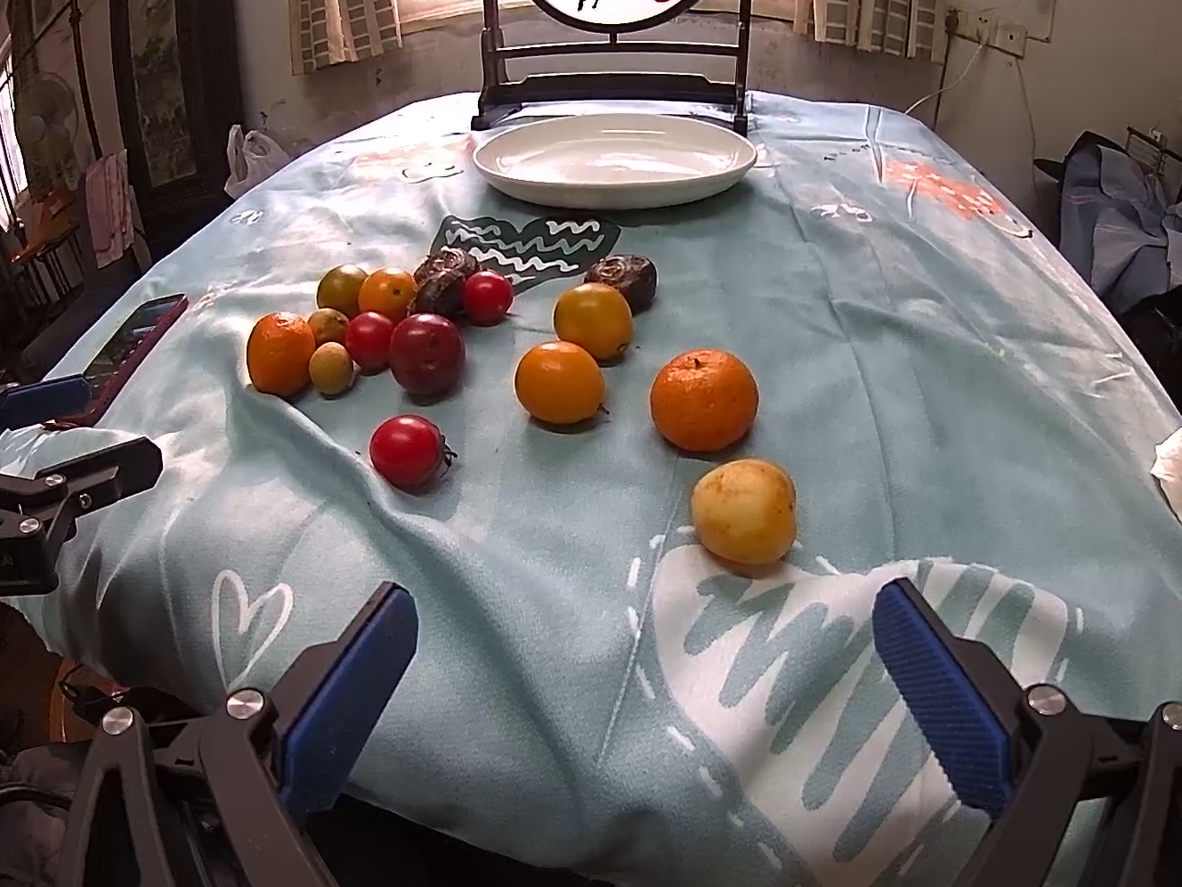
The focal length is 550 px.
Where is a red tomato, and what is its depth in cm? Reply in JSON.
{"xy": [407, 450], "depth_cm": 20.2}
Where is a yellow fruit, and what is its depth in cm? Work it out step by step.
Location: (741, 510)
Endpoints: (691, 519), (796, 516)
Size in pixels = sqrt((796 - 691)**2 + (519 - 516)**2) = 105 px
Actual size ~ 3.5 cm
Depth = focal length * actual size / size in pixels = 550 * 3.5 / 105 = 18.3 cm
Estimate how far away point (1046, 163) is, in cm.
97.6
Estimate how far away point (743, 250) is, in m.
0.36
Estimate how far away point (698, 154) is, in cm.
50.0
